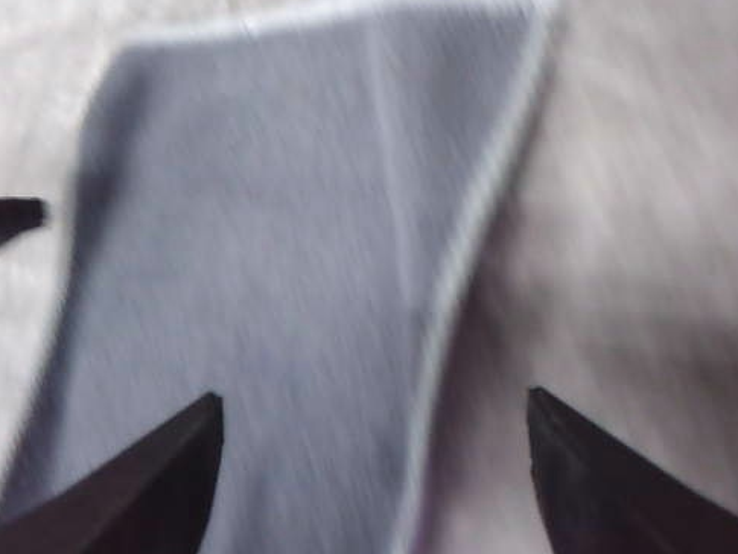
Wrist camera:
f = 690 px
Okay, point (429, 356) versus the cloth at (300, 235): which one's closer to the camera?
point (429, 356)
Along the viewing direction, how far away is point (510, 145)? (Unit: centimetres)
16.2
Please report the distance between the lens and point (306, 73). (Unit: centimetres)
22.5
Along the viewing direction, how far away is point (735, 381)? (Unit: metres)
0.119
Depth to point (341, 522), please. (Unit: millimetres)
179
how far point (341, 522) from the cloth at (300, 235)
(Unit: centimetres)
8.4
